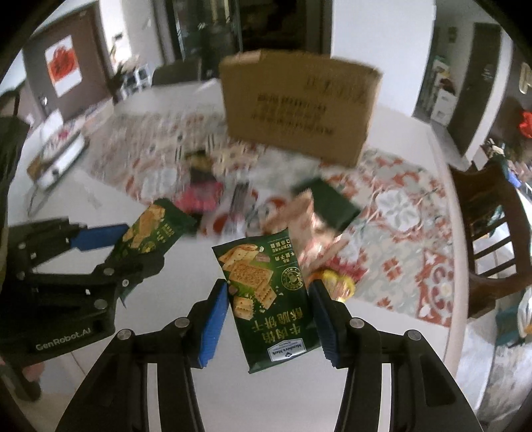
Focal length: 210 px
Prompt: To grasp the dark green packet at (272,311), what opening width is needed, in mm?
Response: 40 mm.

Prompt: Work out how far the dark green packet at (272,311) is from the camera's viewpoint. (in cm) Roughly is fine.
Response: 10 cm.

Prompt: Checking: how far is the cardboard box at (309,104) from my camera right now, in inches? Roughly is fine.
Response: 9 in.

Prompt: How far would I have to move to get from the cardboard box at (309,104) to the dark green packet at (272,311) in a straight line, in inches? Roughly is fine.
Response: 10 in.

